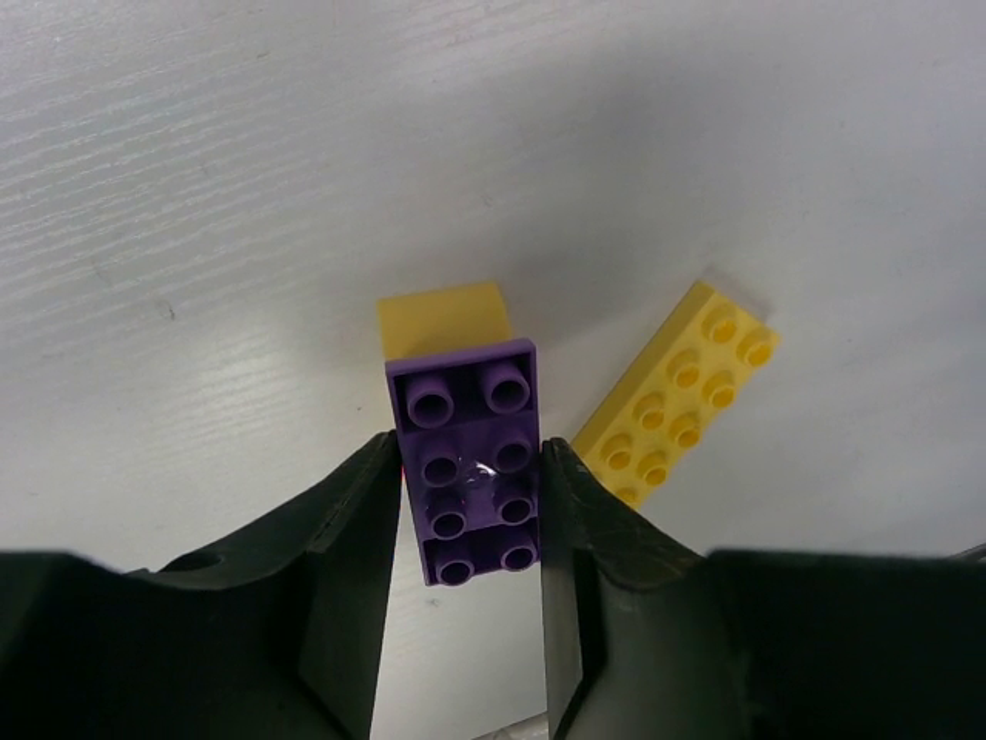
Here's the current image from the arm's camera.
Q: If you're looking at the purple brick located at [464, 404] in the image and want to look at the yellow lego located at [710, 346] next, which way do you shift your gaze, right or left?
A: Right
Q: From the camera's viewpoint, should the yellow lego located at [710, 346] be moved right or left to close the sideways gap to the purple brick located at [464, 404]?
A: Left
